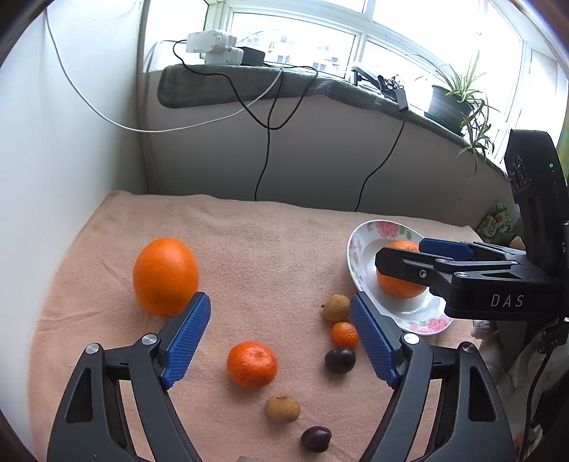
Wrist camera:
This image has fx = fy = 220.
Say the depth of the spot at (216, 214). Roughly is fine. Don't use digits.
Twenty-nine centimetres.
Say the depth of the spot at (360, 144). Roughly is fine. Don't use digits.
Forty-one centimetres.
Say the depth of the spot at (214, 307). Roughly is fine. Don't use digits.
Twenty centimetres.
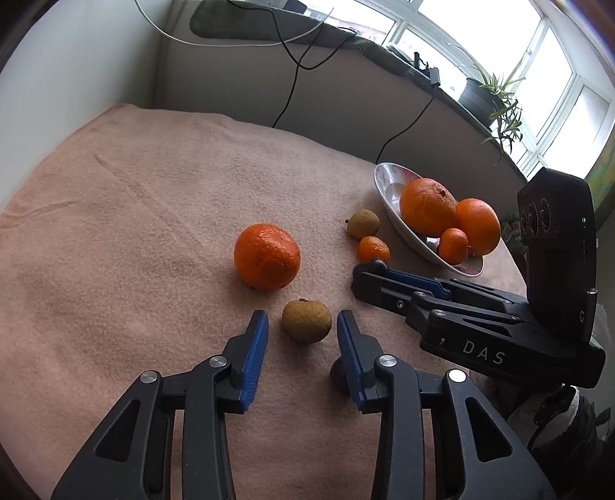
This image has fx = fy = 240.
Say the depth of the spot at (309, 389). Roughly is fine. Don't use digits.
Eleven centimetres.
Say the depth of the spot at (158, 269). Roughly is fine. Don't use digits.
Twelve centimetres.
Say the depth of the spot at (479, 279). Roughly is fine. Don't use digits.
Twenty-six centimetres.
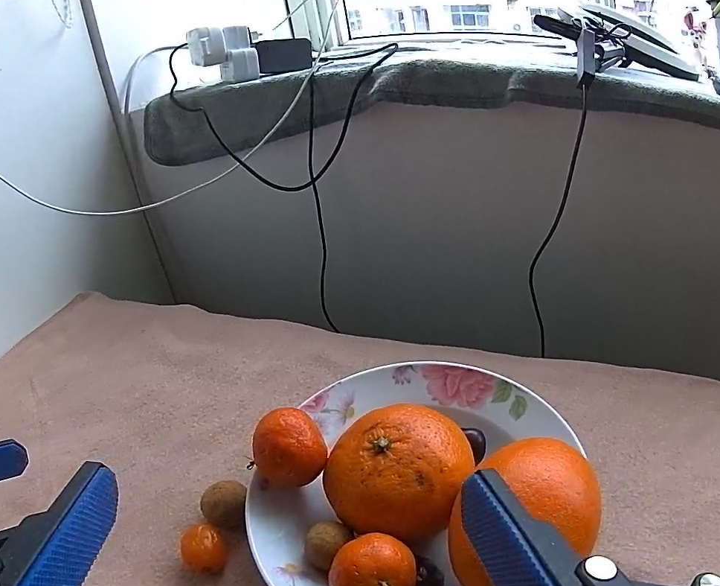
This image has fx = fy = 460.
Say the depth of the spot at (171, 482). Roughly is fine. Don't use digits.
Twenty-six centimetres.
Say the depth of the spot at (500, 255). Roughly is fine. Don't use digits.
Forty-four centimetres.
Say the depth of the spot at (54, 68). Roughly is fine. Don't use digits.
Forty centimetres.
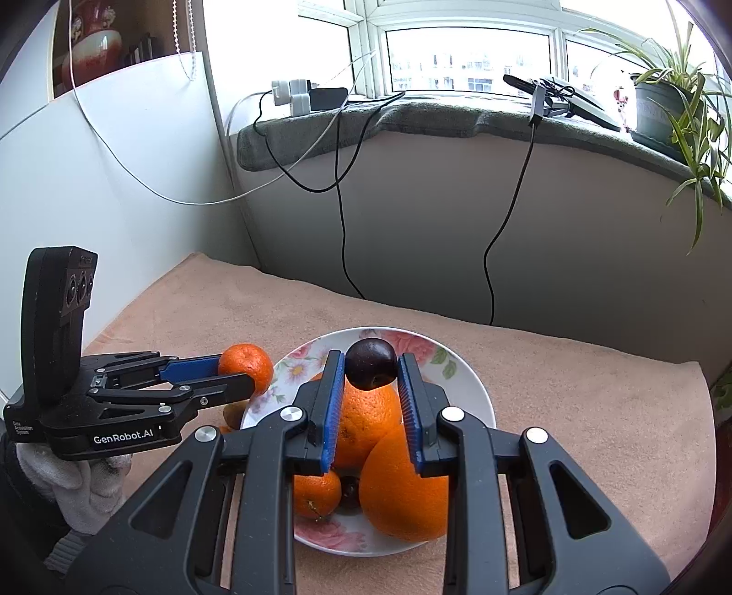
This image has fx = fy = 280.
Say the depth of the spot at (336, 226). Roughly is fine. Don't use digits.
Forty-five centimetres.
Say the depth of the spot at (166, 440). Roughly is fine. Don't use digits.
Nine centimetres.
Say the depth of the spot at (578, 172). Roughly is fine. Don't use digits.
Twenty-four centimetres.
